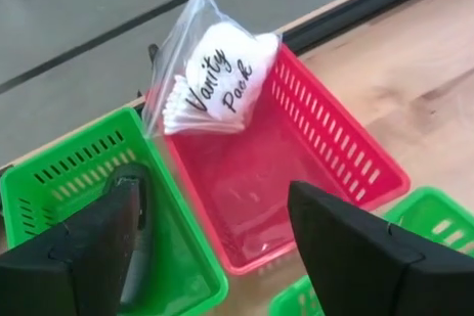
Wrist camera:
**Question:** To grab the green bin at (80, 178), do I steer left or right?
**Answer:** My answer: left.

**Question:** Give me the range from the camera to the green bin at (80, 178).
**Answer:** Its depth is about 27 centimetres.

